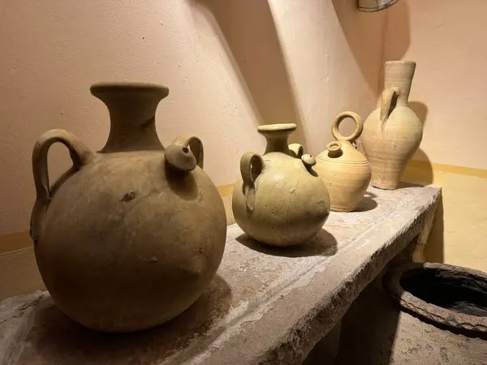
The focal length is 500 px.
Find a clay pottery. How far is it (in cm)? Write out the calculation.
Position in the image: (126, 219)
Endpoints: (123, 331), (128, 83)
Span in the image = √((128 - 123)² + (331 - 83)²) = 248 px
Actual span ≈ 34.8 cm
Distance from the camera = focal length · actual span / span in the image = 500 · 34.8 / 248 = 70.2 cm
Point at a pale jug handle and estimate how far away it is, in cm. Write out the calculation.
Position in the image: (43, 171)
Endpoints: (31, 236), (69, 132)
Span in the image = √((69 - 31)² + (236 - 132)²) = 111 px
Actual span ≈ 15.8 cm
Distance from the camera = focal length · actual span / span in the image = 500 · 15.8 / 111 = 71.2 cm
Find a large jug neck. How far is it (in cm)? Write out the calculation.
Position in the image: (131, 115)
Endpoints: (125, 83), (137, 150)
Span in the image = √((137 - 125)² + (150 - 83)²) = 68 px
Actual span ≈ 10.4 cm
Distance from the camera = focal length · actual span / span in the image = 500 · 10.4 / 68 = 76.5 cm
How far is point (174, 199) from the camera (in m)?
0.72
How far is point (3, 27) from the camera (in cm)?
81.3
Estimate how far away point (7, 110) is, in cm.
83.3
